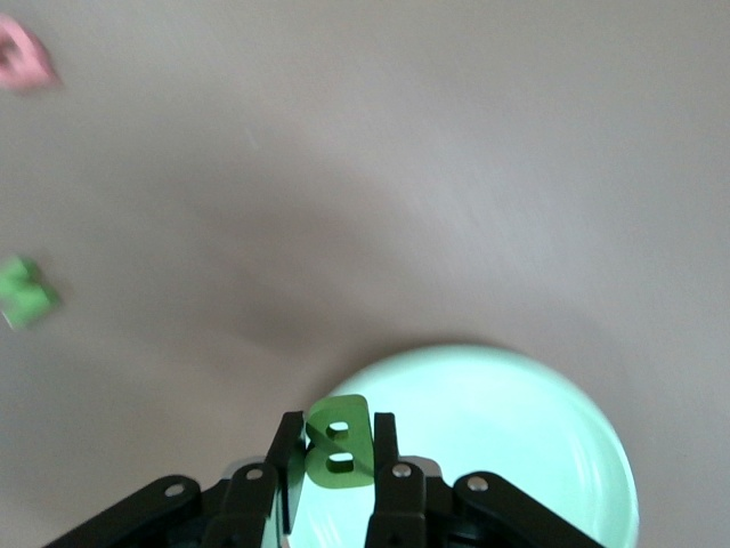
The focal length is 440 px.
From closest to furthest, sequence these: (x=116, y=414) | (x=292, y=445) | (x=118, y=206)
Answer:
(x=292, y=445) < (x=118, y=206) < (x=116, y=414)

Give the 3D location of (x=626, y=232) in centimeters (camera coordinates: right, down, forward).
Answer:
(14.3, -2.4, 24.2)

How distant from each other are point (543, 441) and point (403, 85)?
0.218m

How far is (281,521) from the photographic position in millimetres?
121

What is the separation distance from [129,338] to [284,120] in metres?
0.159

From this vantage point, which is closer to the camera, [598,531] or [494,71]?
[494,71]

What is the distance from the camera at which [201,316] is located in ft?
0.856

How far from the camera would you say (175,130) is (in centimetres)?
24.4

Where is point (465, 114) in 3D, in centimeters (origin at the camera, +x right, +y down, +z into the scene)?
(5.3, -8.6, 23.6)

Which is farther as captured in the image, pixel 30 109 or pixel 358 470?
pixel 30 109

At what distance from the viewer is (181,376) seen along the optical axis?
268 mm

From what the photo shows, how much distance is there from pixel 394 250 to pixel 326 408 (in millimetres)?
121

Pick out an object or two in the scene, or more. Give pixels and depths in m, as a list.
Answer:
- green plate [503,434]: 0.260 m
- green letter [24,292]: 0.256 m
- pink letter [22,57]: 0.235 m

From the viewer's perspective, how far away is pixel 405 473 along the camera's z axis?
0.376 feet

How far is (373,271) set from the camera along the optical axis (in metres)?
0.252

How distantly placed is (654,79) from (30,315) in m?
0.378

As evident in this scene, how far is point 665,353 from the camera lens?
9.96 inches

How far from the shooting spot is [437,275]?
0.824 feet
